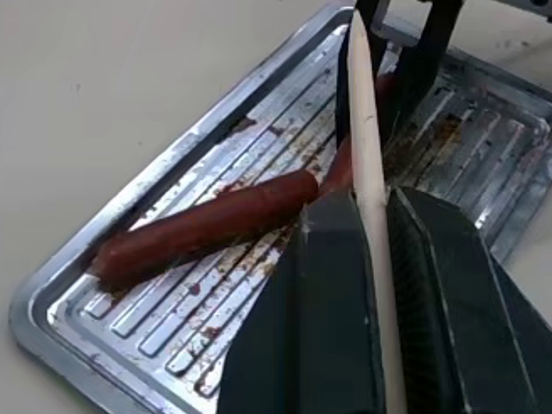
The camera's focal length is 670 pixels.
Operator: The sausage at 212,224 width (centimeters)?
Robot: 1.7 cm
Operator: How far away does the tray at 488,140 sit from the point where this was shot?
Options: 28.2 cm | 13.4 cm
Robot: 28.2 cm
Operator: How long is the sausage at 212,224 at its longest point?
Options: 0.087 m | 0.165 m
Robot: 0.087 m
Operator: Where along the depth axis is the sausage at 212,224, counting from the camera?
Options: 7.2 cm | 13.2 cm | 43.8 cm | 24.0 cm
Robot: 24.0 cm
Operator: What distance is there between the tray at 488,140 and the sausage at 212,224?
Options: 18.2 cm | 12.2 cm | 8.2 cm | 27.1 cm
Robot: 12.2 cm
